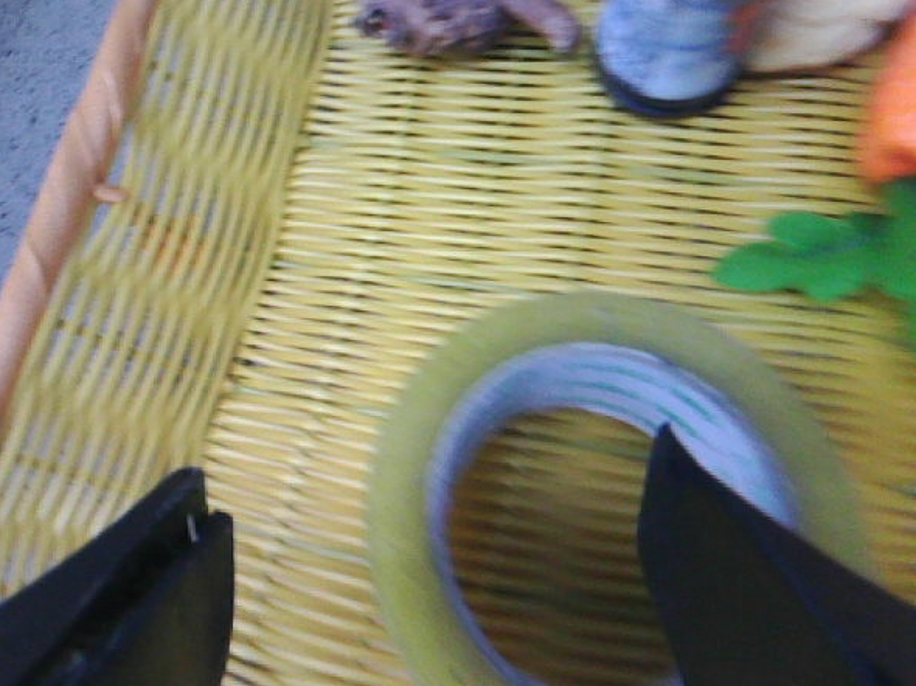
Suppose you stand behind the camera facing the same way. Which shoulder, right or left, is the yellow basket at 283,202 farther from? Answer: right
Gripper's leading side when heading for the tape at 634,360, camera view: left or right? Answer: right
Which is horizontally closer to the image's right edge, the carrot at 887,146 or the tape at 634,360? Answer: the carrot
